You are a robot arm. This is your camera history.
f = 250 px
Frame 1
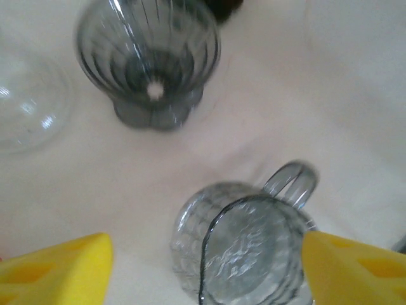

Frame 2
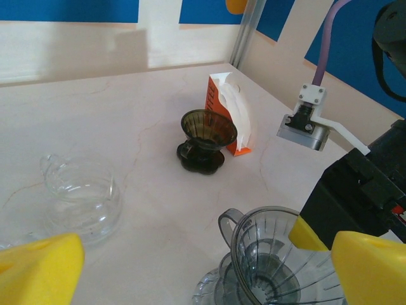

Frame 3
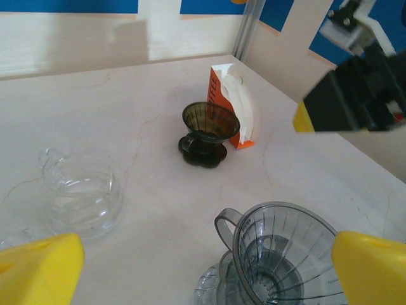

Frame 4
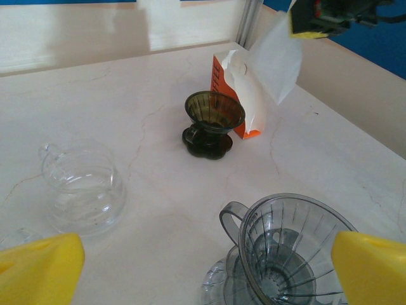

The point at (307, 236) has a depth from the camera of 22 centimetres.
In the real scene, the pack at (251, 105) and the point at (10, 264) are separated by 46 centimetres, point to point.
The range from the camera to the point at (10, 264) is 7 centimetres.
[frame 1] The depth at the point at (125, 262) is 22 centimetres.
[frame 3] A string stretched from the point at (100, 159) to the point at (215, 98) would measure 26 centimetres.
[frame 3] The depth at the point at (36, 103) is 49 centimetres.
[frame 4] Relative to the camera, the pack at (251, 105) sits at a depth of 49 centimetres.
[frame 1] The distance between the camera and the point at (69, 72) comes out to 26 centimetres.
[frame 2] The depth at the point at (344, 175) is 19 centimetres.
